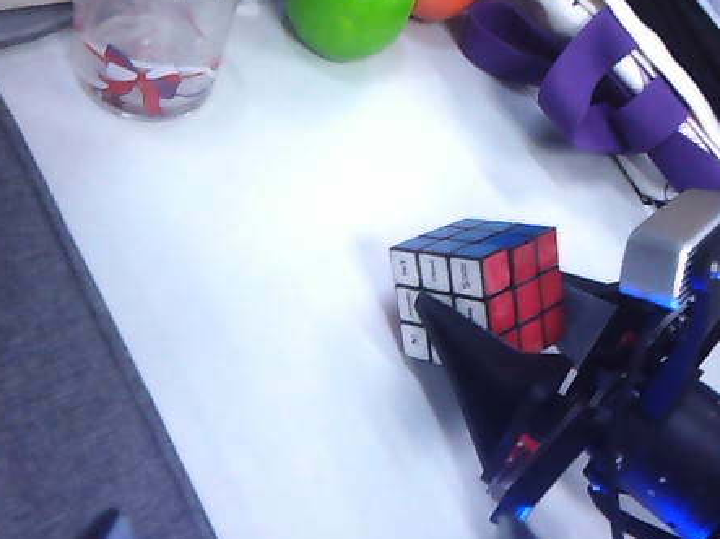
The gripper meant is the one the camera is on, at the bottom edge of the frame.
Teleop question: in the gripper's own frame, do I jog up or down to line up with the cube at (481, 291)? down
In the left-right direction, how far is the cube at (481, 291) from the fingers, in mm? right: 51
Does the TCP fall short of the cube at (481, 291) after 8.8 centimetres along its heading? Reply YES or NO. YES
